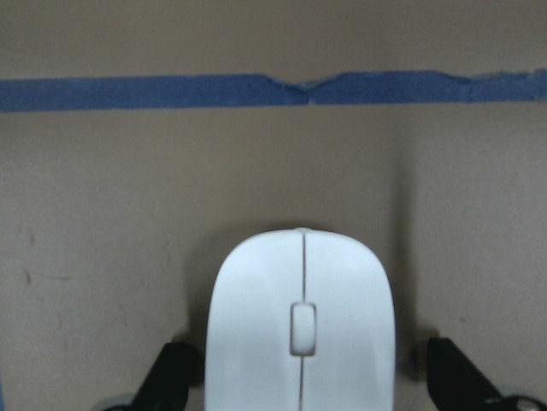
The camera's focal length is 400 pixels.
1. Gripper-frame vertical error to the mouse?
2.5 cm up
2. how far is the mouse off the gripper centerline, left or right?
0.4 cm left
